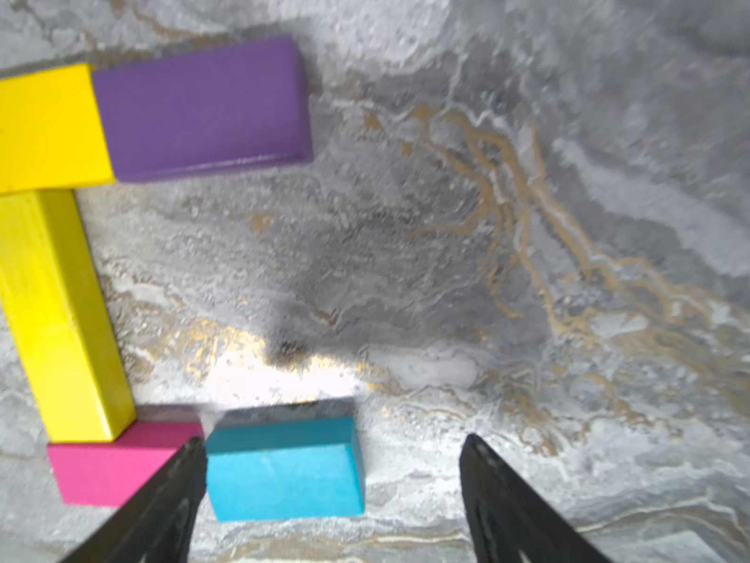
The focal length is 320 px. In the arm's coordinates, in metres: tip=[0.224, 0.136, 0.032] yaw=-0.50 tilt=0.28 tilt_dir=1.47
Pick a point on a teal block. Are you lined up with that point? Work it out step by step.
Teal block: at (284, 473)
Spot straight below the gripper: (346, 399)
Gap right in the picture: about -0.020 m
Gap up in the picture: about -0.019 m
Picture right, in the arm's axes = (cos(yaw), sin(yaw)) = (cos(-0.50), sin(-0.50)) = (0.878, -0.479)
Picture up, in the arm's axes = (-sin(yaw), cos(yaw)) = (0.479, 0.878)
Move = gap right * picture right + gap up * picture up = -0.020 * (0.878, -0.479) + (-0.019) * (0.479, 0.878) = (-0.027, -0.007) m
Target = tip + move = (0.224, 0.136) + (-0.027, -0.007) = (0.197, 0.129) m
Distance to move = sqrt((-0.027)^2 + (-0.007)^2) = 0.028 m
Lined up (within 0.02 m)? 0.028 >= 0.02, so no
